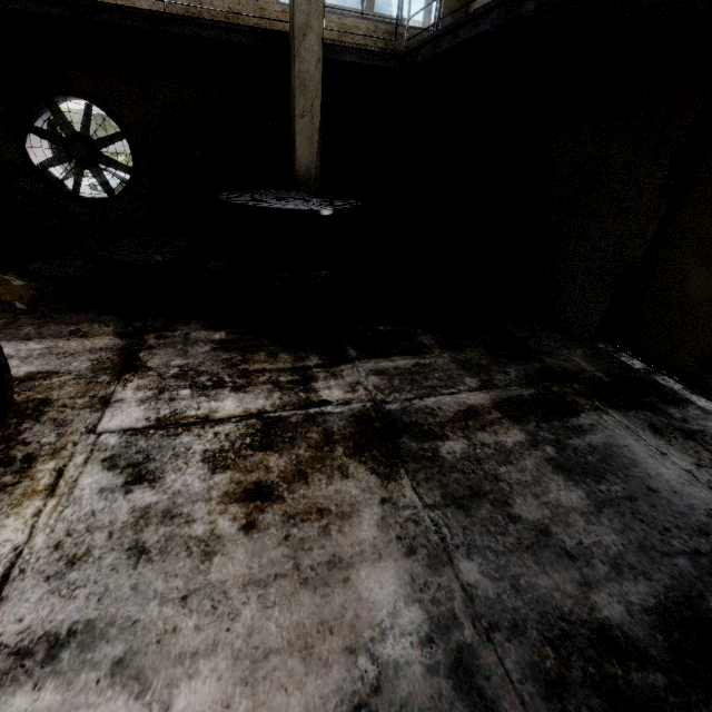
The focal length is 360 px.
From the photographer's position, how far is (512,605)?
7.60ft

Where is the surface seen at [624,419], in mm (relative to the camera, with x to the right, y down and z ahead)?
(3119, 743, 4133)

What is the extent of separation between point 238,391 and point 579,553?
3.51m

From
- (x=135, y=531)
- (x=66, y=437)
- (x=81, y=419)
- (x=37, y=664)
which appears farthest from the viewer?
(x=81, y=419)

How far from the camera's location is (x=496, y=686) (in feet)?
6.41

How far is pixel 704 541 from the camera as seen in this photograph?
2.83 m

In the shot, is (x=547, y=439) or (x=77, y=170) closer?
(x=547, y=439)

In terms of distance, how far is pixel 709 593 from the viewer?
8.12 ft

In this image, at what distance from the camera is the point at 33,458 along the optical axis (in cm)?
306

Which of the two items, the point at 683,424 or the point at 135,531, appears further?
the point at 683,424

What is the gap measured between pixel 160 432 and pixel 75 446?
2.27 feet

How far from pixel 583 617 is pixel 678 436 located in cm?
279

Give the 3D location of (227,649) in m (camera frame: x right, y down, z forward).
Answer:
(-0.73, 1.66, 2.01)

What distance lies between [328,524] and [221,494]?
909mm

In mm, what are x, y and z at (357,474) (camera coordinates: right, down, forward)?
(15, 1052, 3162)

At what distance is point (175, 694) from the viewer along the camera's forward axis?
1835mm

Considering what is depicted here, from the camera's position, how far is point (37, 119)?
765 cm

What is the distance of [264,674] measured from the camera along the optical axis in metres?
1.93

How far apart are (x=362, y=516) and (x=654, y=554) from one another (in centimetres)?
223

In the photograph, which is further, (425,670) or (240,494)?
(240,494)

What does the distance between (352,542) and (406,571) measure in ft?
1.40

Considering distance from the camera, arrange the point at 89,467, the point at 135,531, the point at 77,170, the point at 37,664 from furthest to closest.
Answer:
the point at 77,170 > the point at 89,467 > the point at 135,531 > the point at 37,664

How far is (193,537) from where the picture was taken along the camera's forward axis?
256 centimetres
